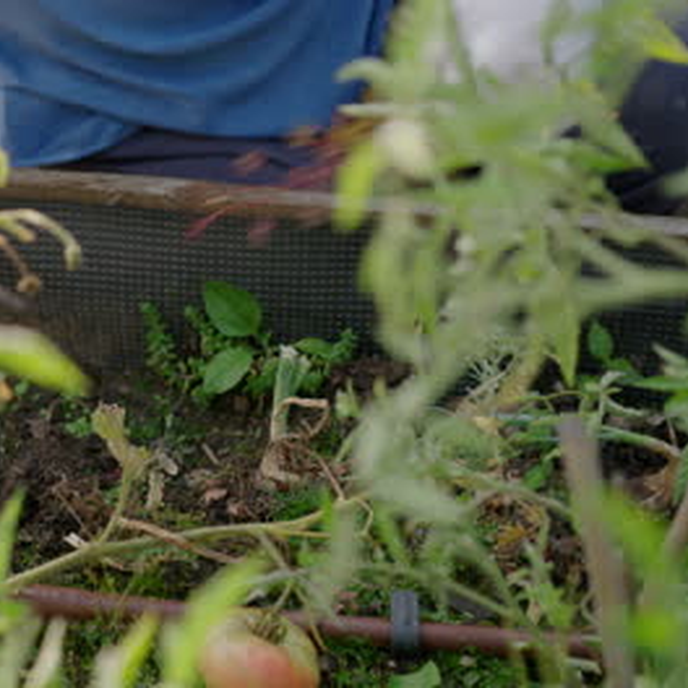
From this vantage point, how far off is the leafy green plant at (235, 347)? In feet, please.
5.1
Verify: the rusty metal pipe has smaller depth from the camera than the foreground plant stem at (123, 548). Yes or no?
no
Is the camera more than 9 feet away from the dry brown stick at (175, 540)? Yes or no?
no
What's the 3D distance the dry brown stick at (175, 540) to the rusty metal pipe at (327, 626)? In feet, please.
0.8
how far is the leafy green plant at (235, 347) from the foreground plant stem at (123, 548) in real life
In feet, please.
1.7
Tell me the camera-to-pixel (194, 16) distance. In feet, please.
5.1
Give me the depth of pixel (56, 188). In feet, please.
5.0
